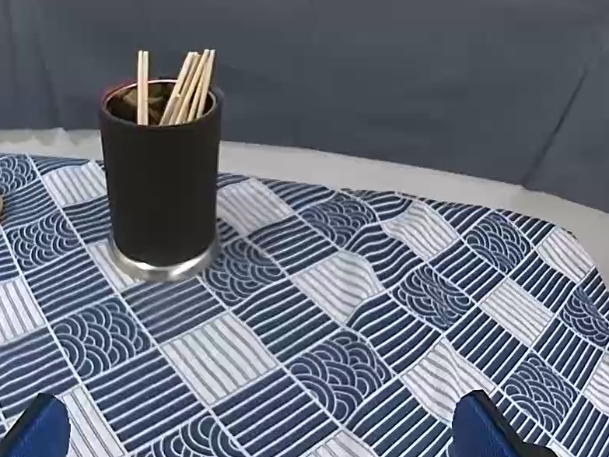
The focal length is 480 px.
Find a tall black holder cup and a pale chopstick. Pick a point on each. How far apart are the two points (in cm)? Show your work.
Tall black holder cup: at (159, 168), depth: about 38.0 cm
Pale chopstick: at (193, 56), depth: about 40.7 cm
Gap across the image: about 11.4 cm
Depth gap = 40.7 - 38.0 = 2.7 cm
Distance = sqrt(gap across the image^2 + depth gap^2) = sqrt(11.4^2 + 2.7^2) = 11.7 cm
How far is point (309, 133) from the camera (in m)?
0.610
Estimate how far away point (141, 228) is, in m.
0.424
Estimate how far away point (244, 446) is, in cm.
34.3
